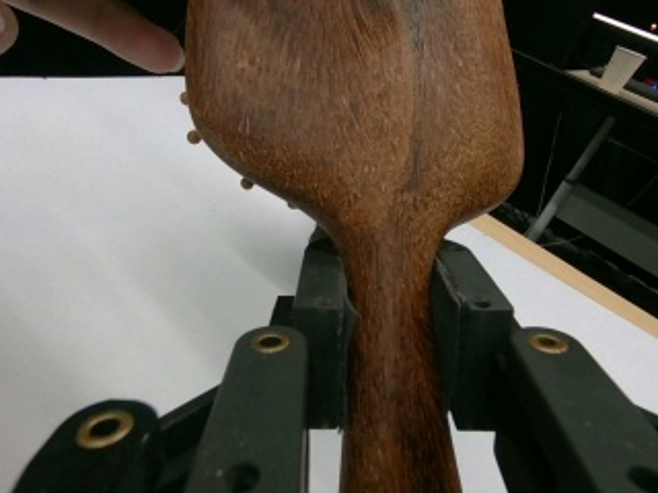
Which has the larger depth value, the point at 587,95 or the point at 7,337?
The point at 587,95
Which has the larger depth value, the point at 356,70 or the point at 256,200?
The point at 256,200
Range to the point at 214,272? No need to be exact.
Approximately 30 centimeters
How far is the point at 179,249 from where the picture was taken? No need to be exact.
Approximately 31 centimeters
